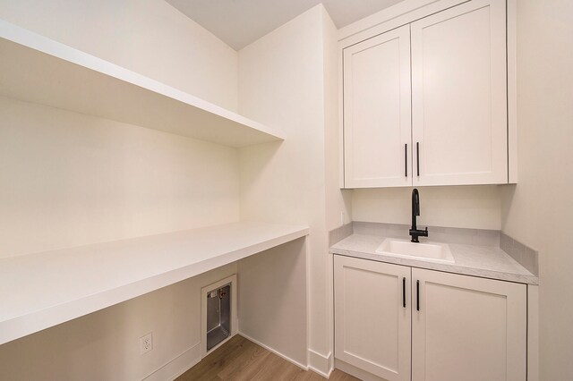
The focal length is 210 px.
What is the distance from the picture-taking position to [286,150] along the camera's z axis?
1.56 meters

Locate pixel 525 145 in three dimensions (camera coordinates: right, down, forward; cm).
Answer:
(119, -22, 104)

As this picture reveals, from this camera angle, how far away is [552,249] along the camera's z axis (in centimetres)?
83

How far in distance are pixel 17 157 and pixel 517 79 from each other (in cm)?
238

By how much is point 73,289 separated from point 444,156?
1.78 m

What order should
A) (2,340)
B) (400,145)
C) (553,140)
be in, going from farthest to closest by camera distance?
(400,145), (553,140), (2,340)

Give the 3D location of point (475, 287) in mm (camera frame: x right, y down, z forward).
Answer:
(927, 476, 1027)

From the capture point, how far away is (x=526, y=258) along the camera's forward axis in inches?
39.6

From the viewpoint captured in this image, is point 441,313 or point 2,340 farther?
point 441,313

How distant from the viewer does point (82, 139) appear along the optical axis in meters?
1.02

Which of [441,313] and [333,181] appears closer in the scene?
[441,313]

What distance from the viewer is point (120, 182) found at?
1137 mm

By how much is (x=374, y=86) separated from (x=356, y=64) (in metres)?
0.23

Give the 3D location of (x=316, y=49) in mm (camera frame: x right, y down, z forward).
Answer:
(203, -956, 1423)

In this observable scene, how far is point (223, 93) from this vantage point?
5.74 ft

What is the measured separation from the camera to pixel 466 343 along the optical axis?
105cm

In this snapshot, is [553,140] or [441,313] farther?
[441,313]

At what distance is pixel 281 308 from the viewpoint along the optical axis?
5.07 feet

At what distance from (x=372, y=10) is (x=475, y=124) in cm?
103

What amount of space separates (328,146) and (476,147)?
85cm

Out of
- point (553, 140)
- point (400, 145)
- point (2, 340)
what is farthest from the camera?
point (400, 145)

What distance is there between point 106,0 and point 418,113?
187 cm

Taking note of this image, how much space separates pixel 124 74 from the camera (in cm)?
74
